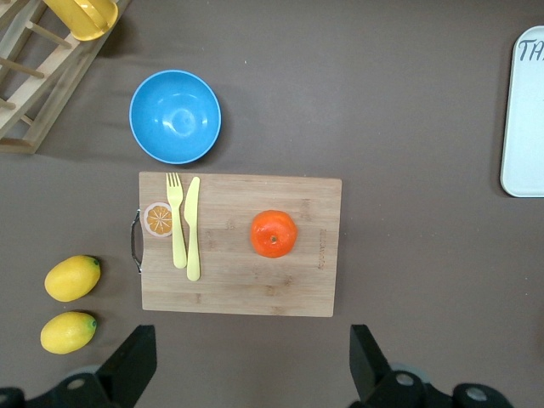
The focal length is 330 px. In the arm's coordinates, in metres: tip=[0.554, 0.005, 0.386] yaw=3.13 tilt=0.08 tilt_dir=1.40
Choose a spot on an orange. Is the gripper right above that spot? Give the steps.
Orange: pixel (274, 231)
Going straight down, the gripper lands at: (271, 205)
Gap right in the image ≈ 0.005 m
Gap up in the image ≈ -0.029 m
Image right, in the arm's axes = (cos(yaw), sin(yaw)) = (cos(3.13), sin(3.13)) = (-1.000, 0.012)
Image up, in the arm's axes = (-sin(yaw), cos(yaw)) = (-0.012, -1.000)
Move = gap right * image right + gap up * image up = 0.005 * (-1.000, 0.012) + (-0.029) * (-0.012, -1.000) = (-0.005, 0.029) m
Target = tip + move = (0.554, 0.005) + (-0.005, 0.029) = (0.549, 0.034) m
Distance to move = sqrt((-0.005)^2 + 0.029^2) = 0.029 m
Lined up (within 0.02 m)? 0.029 >= 0.02, so no
